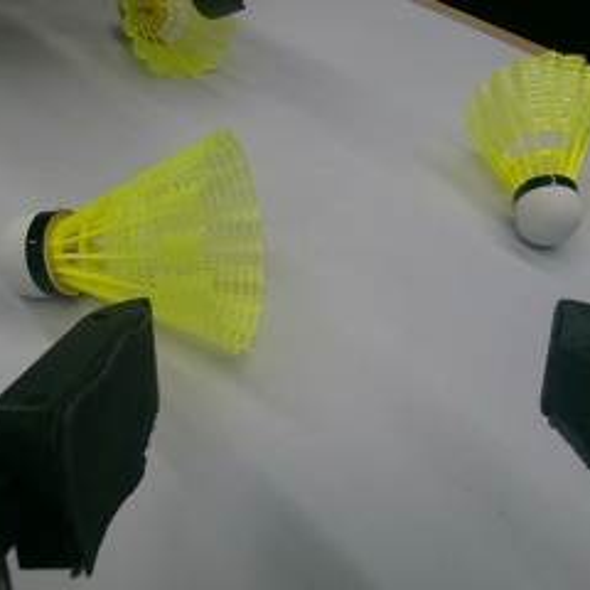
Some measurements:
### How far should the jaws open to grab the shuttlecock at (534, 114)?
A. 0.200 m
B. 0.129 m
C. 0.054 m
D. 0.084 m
C.

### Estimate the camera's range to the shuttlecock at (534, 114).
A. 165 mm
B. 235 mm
B.

